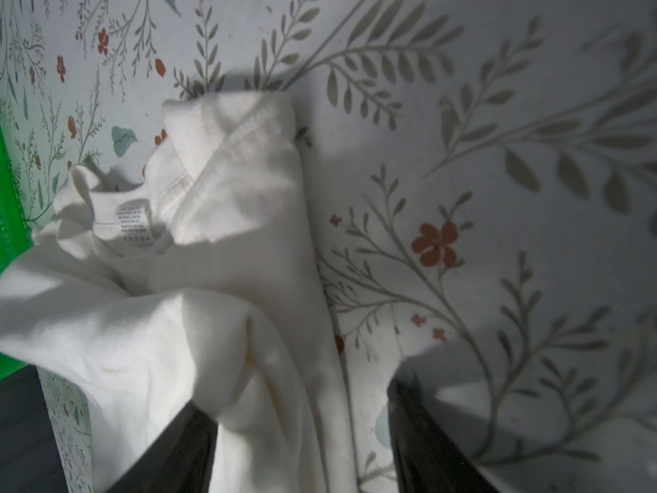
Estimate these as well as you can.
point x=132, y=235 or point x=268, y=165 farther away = point x=132, y=235
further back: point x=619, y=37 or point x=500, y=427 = point x=500, y=427
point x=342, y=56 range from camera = 8.6 cm
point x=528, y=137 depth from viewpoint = 6.9 cm
